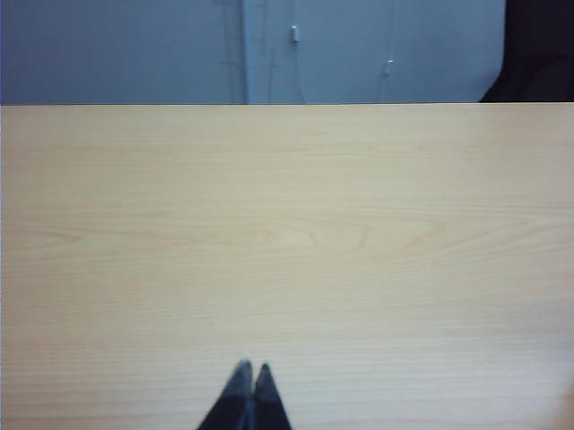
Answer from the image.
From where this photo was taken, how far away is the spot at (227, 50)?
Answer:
167 centimeters.
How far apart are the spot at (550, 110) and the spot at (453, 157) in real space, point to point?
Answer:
31 centimeters.
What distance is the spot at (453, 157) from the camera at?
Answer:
55 centimeters.
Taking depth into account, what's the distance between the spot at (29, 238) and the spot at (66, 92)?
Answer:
158 centimeters.
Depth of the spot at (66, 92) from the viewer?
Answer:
170 centimeters.
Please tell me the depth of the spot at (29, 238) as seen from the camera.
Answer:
39 centimeters.
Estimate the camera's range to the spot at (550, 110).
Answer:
72 centimeters.
